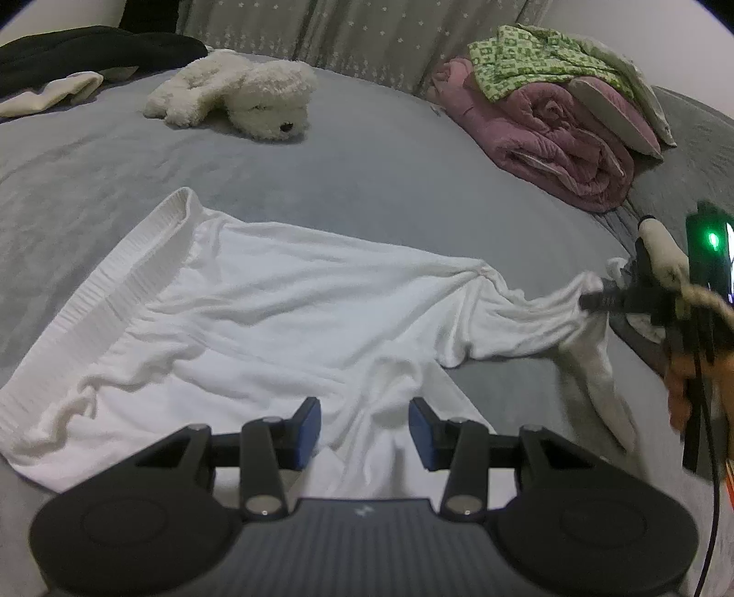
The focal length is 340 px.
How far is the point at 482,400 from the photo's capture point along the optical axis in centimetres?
23.3

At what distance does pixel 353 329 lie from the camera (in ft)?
0.75

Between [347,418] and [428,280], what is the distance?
0.16 m

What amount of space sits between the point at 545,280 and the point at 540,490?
1.370 ft

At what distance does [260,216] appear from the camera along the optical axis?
0.29m

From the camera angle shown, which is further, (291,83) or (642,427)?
(291,83)

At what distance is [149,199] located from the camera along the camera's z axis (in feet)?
0.83

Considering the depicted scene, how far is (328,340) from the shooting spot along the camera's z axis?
21.7 cm

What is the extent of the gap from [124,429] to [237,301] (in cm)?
10.6

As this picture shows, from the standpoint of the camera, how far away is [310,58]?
5.443 ft

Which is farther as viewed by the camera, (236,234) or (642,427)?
(642,427)

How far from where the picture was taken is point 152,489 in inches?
2.22

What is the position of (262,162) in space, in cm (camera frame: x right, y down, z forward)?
(-12.0, -18.9, 36.1)

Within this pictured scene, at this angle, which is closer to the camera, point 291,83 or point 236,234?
point 236,234

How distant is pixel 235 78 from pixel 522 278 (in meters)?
0.45

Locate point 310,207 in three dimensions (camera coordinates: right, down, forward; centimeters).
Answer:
(-5.4, -11.6, 32.6)

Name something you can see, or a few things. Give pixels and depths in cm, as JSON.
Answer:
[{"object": "green patterned cloth", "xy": [537, 64], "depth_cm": 67.1}, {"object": "cream plush toy dog", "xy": [242, 99], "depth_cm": 36.7}, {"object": "ribbed hem", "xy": [114, 287], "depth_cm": 16.6}, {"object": "grey bed", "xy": [368, 151], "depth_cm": 49.6}, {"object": "rolled pink quilt", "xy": [551, 133], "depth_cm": 72.9}]

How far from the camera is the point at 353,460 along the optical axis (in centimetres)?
17.2
